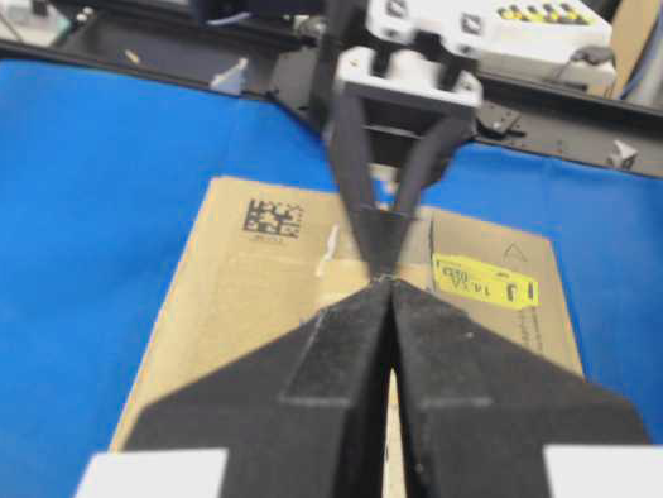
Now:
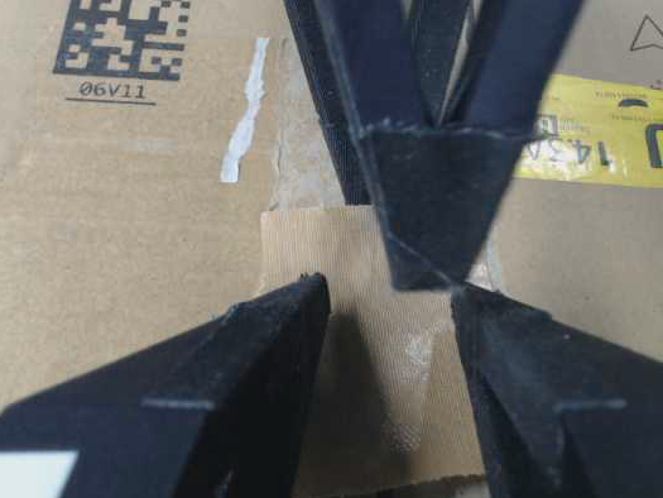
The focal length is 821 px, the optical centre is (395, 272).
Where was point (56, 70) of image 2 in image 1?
[244, 229]
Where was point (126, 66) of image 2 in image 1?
[274, 230]
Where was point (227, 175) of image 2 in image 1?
[317, 273]
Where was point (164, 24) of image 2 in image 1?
[291, 216]
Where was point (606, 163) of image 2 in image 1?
[488, 294]
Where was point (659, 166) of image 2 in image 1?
[511, 300]
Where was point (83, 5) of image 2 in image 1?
[255, 206]
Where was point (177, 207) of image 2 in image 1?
[296, 283]
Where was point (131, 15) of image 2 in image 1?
[277, 212]
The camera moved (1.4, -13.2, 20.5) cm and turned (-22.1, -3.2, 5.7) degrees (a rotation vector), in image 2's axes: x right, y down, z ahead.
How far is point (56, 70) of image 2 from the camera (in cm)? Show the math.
Match in image 1: (244, 229)
Lens distortion: small
With the camera's turn undone = (244, 229) rotated by (22.1, 3.2, -5.7) degrees = (258, -95)
Disparity in x = 258 - 56 = 202 px
Pixels from centre = 258 - 395 = -137 px
Depth = (focal length * move right - pixels from centre * move ahead) / disparity = (821 * 1.4 - (-137) * 20.5) / 202 = (1149.4 - (-2808.5)) / 202 = 3957.9 / 202 = 19.6 cm
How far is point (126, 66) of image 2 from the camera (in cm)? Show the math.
Match in image 1: (274, 230)
Lens distortion: small
With the camera's turn undone = (274, 230) rotated by (22.1, 3.2, -5.7) degrees = (291, -97)
Disparity in x = 291 - 126 = 165 px
Pixels from centre = 291 - 395 = -104 px
Depth = (focal length * move right - pixels from centre * move ahead) / disparity = (821 * 1.4 - (-104) * 20.5) / 165 = (1149.4 - (-2132)) / 165 = 3281.4 / 165 = 19.9 cm
